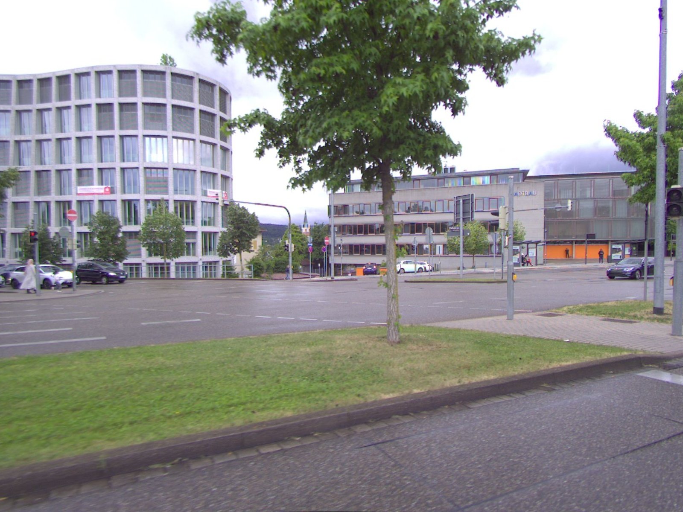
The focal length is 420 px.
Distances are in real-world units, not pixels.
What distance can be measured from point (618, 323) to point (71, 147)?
5680cm

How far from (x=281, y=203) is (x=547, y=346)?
26.2m

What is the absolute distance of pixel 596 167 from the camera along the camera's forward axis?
69.9 metres

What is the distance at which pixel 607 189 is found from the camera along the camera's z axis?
70.3 m

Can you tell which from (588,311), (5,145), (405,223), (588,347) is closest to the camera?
(588,347)

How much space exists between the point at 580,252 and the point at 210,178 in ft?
201

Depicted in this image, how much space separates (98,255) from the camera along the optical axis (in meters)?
37.6

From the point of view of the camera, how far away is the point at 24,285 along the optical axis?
2029 centimetres

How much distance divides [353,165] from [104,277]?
27048mm

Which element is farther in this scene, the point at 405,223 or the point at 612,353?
the point at 405,223

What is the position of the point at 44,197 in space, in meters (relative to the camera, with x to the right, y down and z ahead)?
(-35.70, -6.72, 49.93)

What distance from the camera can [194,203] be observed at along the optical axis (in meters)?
51.4

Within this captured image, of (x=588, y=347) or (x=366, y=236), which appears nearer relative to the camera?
(x=588, y=347)

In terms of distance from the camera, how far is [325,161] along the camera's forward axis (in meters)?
6.90

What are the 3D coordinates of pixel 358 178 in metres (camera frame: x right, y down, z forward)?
(0.29, -1.28, 7.26)

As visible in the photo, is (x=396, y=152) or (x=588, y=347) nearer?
(x=396, y=152)

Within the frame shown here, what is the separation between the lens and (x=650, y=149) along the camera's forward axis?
36.0 ft

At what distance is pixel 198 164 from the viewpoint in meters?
51.5

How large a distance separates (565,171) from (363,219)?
3506 centimetres

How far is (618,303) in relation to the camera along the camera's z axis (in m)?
12.4

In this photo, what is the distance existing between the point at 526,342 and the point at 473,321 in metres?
2.99

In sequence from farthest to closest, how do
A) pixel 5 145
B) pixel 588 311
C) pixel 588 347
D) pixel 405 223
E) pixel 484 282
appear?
pixel 405 223
pixel 5 145
pixel 484 282
pixel 588 311
pixel 588 347

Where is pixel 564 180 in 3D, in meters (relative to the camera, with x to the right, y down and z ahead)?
(37.42, -12.17, 71.11)
